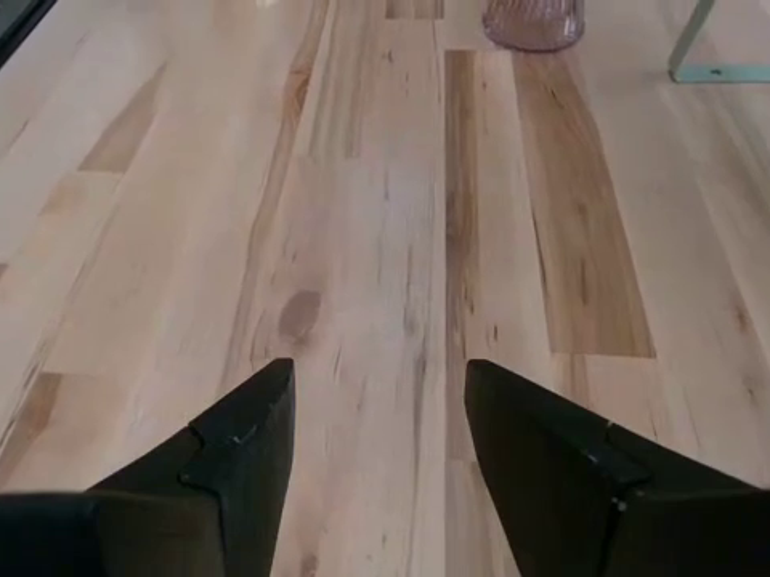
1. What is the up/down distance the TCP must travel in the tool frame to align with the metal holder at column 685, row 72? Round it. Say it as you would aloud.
Up by three inches
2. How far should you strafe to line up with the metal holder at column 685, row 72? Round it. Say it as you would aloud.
Right by eight inches
